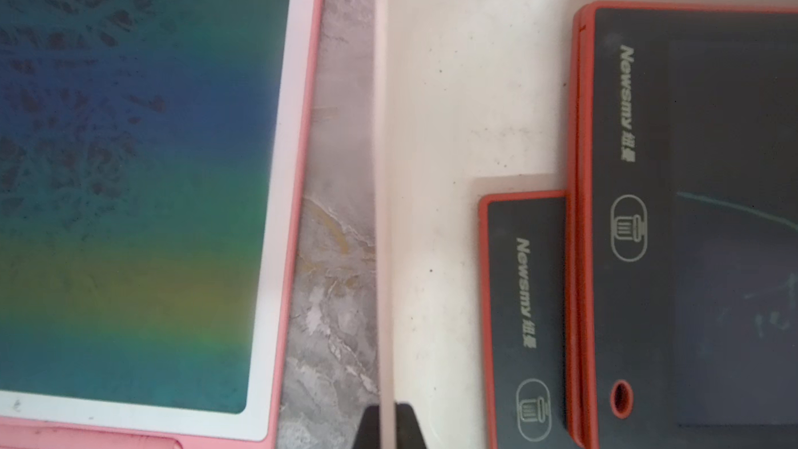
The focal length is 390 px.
What's the left-right and up-down distance between where the gripper is pointing and the tablet at (753, 240) (centimeters)?
=> 12.6 right, 1.8 up
How far should the end effector advance along its axis to be level with the tablet at (753, 240) (centimeters)? Leave out the unit.
=> 5.1
